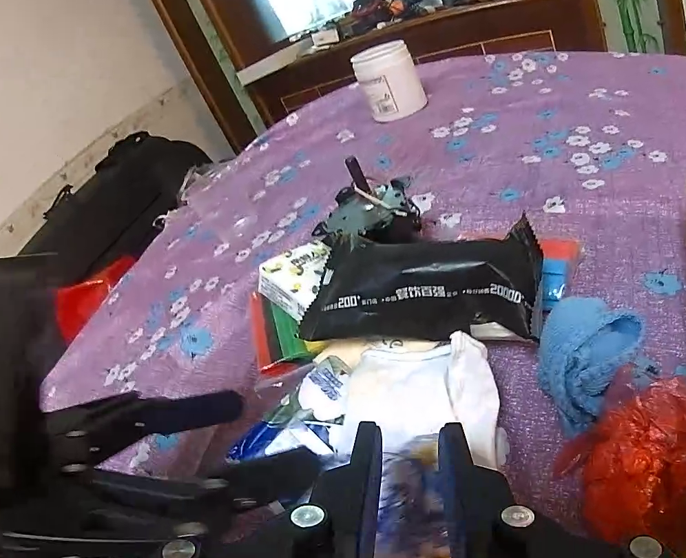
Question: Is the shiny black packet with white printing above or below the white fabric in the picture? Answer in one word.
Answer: Above

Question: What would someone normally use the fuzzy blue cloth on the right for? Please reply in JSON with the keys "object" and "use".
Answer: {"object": "blue cloth", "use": "wiping or drying things"}

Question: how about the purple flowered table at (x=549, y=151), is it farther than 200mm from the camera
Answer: Yes.

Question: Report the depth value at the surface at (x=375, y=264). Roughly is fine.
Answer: 217mm.

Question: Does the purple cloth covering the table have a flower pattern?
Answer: Yes, it is patterned with flowers.

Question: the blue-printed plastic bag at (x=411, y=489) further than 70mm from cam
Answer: Yes.

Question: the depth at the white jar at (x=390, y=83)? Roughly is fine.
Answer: 549mm.

